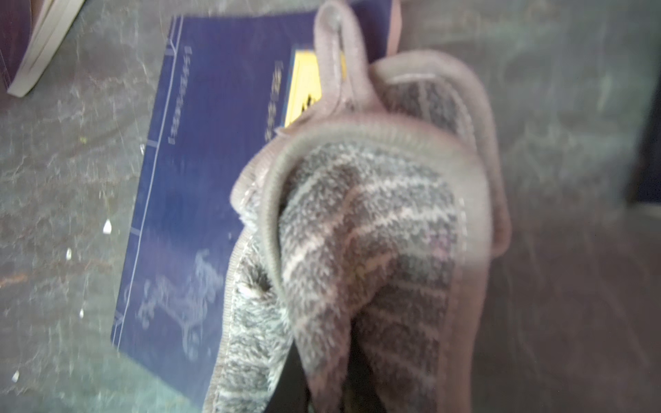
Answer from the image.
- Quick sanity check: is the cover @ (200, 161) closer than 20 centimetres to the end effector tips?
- Yep
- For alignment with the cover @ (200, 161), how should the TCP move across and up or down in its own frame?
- 6.9 centimetres left, 5.1 centimetres up
